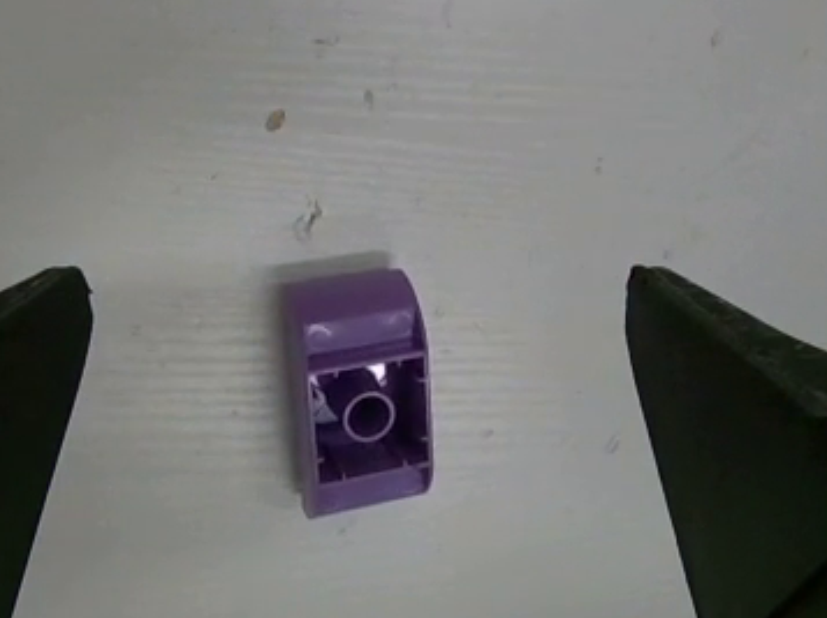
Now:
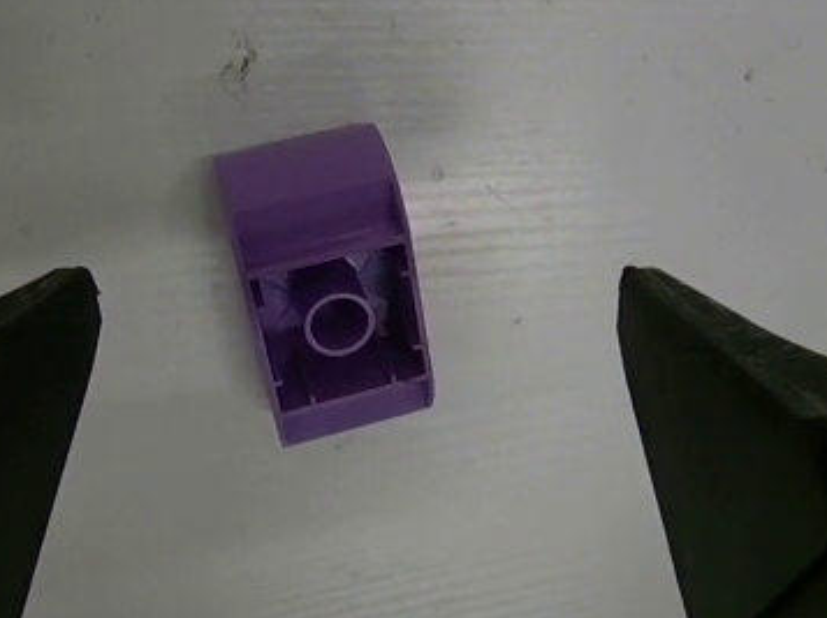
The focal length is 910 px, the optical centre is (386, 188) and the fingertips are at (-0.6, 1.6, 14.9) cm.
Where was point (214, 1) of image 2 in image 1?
[296, 171]
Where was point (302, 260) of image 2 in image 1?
[347, 364]
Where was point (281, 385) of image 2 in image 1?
[322, 462]
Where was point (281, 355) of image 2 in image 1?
[321, 440]
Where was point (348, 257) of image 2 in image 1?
[375, 367]
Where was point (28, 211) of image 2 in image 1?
[140, 315]
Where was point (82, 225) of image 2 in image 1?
[177, 329]
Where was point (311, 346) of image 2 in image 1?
[346, 432]
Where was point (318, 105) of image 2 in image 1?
[359, 253]
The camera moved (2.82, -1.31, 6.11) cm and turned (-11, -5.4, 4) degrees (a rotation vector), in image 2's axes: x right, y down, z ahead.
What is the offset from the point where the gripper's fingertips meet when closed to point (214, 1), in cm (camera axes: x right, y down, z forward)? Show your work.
In image 1: (296, 171)
Lens distortion: small
With the camera's turn undone = (296, 171) rotated by (11, 5.4, -4) degrees = (374, -3)
Disparity in x = 374 - 214 = 160 px
Pixels from centre = 374 - 386 = -12 px
Depth = (focal length * move right - pixels from centre * move ahead) / disparity = (910 * 2.82 - (-12) * 6.11) / 160 = (2566.2 - (-73.32)) / 160 = 2639.52 / 160 = 16.5 cm
Right of the camera = (x - centre x) * depth / focal length = (214 - 386) * 16.5 / 910 = -3.1 cm
Down from the camera = (y - centre y) * depth / focal length = (1 - 188) * 16.5 / 910 = -3.4 cm
Offset = (right, down, depth) - fingertips = (-3.1, -3.4, 16.5) - (-0.6, 1.6, 14.9) = (-2.5, -5.0, 1.6) cm
Would closing now pinch that exact spot? no
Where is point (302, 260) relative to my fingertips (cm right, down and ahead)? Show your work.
In image 1: (347, 364)
Lens distortion: small
With the camera's turn undone = (347, 364) rotated by (11, 5.4, -4) degrees = (439, 186)
Disparity in x = 439 - 302 = 137 px
Pixels from centre = 439 - 386 = 53 px
Depth = (focal length * move right - pixels from centre * move ahead) / disparity = (910 * 2.82 - 53 * 6.11) / 137 = (2566.2 - 323.83) / 137 = 2242.37 / 137 = 16.4 cm
Right of the camera = (x - centre x) * depth / focal length = (302 - 386) * 16.4 / 910 = -1.5 cm
Down from the camera = (y - centre y) * depth / focal length = (260 - 188) * 16.4 / 910 = 1.3 cm
Offset = (right, down, depth) - fingertips = (-1.5, 1.3, 16.4) - (-0.6, 1.6, 14.9) = (-0.9, -0.3, 1.5) cm
Would closing now pinch that exact spot? maybe
